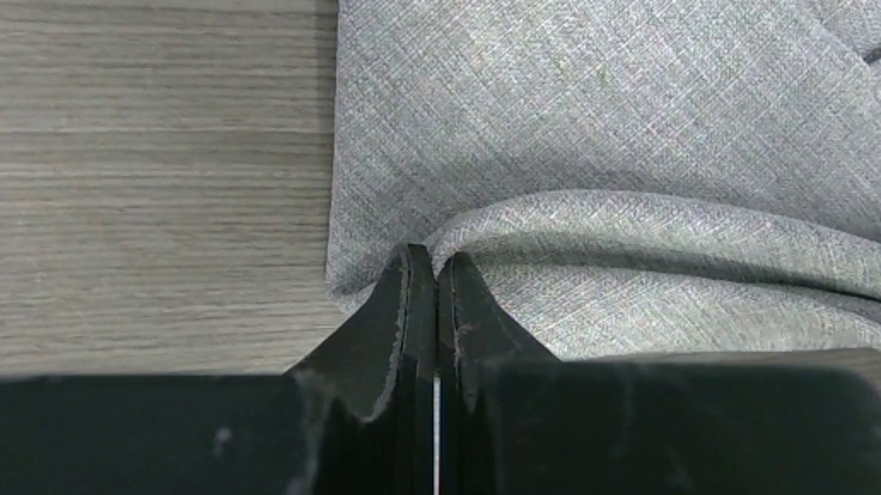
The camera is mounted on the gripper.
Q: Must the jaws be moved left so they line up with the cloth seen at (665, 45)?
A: no
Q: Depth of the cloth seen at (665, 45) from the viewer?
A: 15.6 cm
